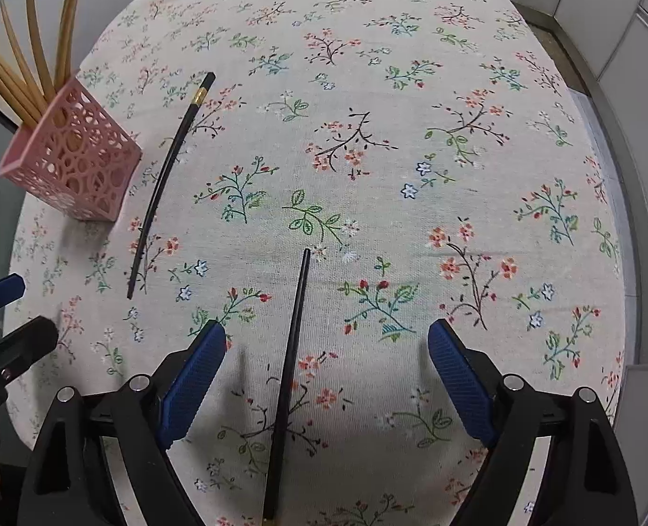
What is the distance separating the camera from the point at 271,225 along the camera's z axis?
0.16m

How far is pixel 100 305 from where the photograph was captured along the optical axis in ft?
0.54

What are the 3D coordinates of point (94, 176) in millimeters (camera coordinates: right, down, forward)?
(-163, -58, 151)

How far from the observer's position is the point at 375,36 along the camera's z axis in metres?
0.19

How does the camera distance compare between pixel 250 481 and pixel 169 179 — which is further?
pixel 169 179

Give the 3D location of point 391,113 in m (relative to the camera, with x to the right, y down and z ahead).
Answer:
(0.044, -0.098, 0.168)

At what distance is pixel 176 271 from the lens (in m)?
0.16

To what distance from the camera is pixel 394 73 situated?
0.583 feet

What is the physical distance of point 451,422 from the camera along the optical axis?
0.12 meters

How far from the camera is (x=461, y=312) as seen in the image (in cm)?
13.3

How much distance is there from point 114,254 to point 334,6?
30.8 cm

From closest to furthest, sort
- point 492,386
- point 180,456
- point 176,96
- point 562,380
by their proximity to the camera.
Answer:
1. point 492,386
2. point 562,380
3. point 180,456
4. point 176,96

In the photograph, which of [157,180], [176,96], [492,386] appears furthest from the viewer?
[176,96]

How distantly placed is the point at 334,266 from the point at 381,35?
0.21m

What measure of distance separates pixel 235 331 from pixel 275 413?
0.158 feet

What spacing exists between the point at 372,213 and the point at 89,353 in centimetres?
22.3

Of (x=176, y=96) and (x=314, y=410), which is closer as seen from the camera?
(x=314, y=410)

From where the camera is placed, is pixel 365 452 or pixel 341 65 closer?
pixel 365 452

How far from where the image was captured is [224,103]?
19.3 cm

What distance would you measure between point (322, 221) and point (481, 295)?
0.307ft

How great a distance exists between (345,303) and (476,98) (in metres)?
0.17

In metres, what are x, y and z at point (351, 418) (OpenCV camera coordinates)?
(0.013, 0.077, 0.128)

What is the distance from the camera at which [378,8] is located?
20.3 cm
